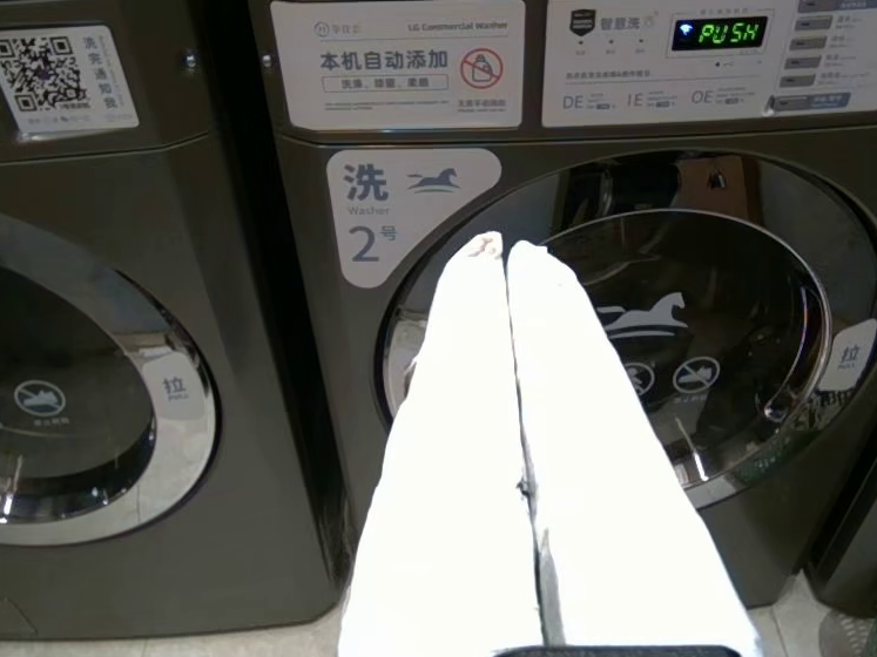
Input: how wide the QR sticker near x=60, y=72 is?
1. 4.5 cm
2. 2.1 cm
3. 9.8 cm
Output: 3.
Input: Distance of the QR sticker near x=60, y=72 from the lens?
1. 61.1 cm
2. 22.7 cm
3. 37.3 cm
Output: 1.
